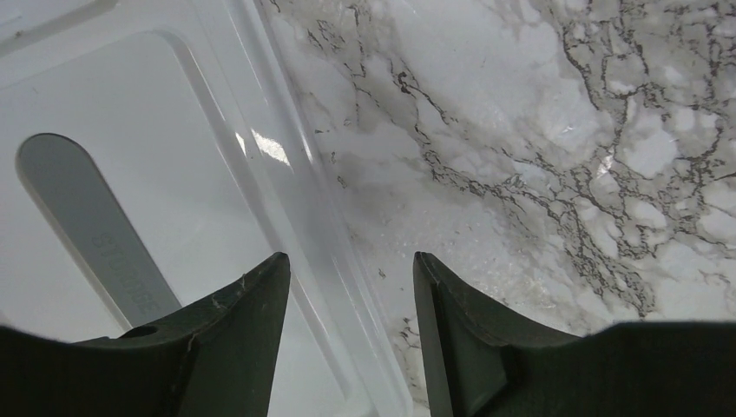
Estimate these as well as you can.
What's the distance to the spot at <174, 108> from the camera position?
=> ~15.7 cm.
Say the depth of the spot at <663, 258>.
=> ~19.2 cm.
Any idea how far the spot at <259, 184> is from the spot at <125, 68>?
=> ~7.0 cm.
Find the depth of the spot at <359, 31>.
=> ~15.6 cm.
